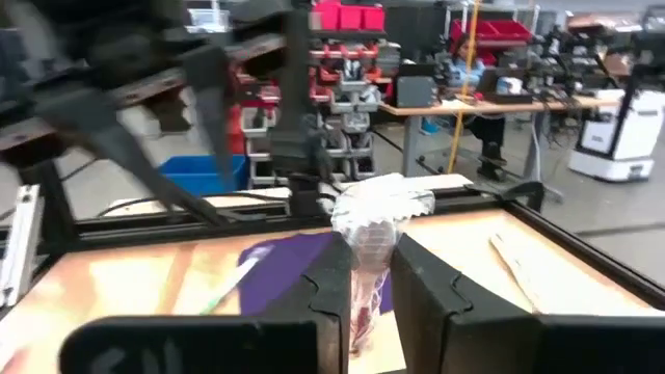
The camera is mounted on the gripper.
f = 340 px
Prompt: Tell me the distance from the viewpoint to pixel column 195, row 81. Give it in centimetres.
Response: 18.2 cm.

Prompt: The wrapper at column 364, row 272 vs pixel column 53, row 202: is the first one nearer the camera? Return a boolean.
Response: True

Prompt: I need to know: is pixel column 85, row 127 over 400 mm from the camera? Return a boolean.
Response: False

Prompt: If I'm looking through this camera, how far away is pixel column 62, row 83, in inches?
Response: 6.7 in.

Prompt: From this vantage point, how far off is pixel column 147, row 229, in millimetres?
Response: 513 mm.

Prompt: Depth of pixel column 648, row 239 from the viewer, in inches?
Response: 82.2 in.

